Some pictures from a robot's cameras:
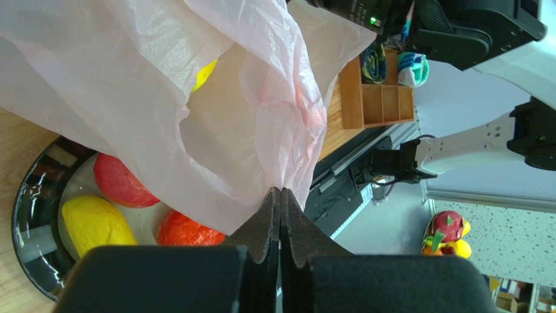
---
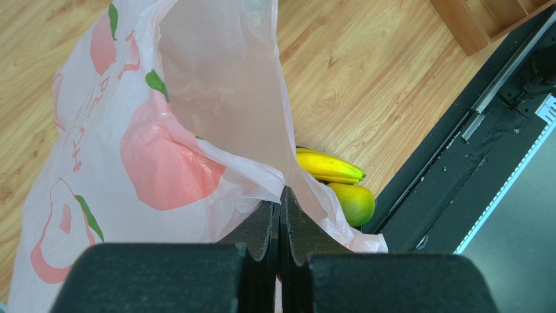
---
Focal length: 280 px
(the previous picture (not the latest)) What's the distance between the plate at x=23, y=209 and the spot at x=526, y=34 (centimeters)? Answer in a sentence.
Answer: Measured in 3D, the distance from the plate at x=23, y=209 to the spot at x=526, y=34 is 42.2cm.
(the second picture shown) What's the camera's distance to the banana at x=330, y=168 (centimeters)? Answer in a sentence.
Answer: In camera coordinates, the banana at x=330, y=168 has a depth of 35.6cm.
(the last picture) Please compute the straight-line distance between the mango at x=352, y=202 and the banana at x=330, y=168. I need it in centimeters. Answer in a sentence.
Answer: Going straight from the mango at x=352, y=202 to the banana at x=330, y=168 covers 5.4cm.
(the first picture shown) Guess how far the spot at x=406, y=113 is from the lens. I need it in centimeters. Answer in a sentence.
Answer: In camera coordinates, the spot at x=406, y=113 has a depth of 73.3cm.
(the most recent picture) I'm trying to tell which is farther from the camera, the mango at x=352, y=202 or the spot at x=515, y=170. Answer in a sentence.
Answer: Measured from the camera, the farther of the mango at x=352, y=202 and the spot at x=515, y=170 is the spot at x=515, y=170.
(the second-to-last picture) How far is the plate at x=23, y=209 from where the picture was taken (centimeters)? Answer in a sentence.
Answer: The camera sees the plate at x=23, y=209 at a depth of 24.5cm.
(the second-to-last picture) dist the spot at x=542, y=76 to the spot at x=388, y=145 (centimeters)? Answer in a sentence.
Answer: The estimated distance from the spot at x=388, y=145 to the spot at x=542, y=76 is 49.2cm.
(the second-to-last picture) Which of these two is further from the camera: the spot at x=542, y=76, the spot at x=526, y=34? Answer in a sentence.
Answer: Comparing the spot at x=526, y=34 and the spot at x=542, y=76, the more distant object is the spot at x=542, y=76.
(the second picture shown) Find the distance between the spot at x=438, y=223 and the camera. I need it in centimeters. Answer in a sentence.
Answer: Judging by eye, the spot at x=438, y=223 is 46.3cm from the camera.
